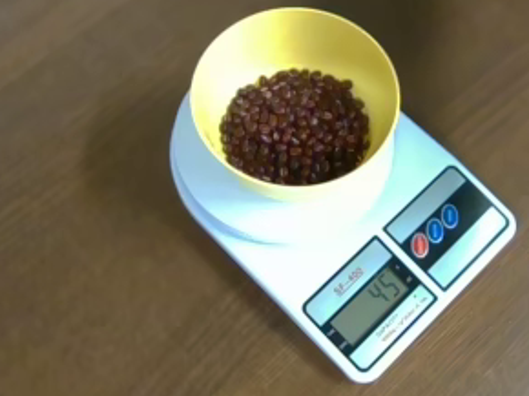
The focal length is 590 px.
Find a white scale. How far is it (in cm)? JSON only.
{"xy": [363, 263], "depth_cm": 37.3}
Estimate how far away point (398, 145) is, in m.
0.397
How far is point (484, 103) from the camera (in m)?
0.439
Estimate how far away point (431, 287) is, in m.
0.374
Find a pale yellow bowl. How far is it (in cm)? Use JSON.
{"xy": [294, 37], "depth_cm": 37.2}
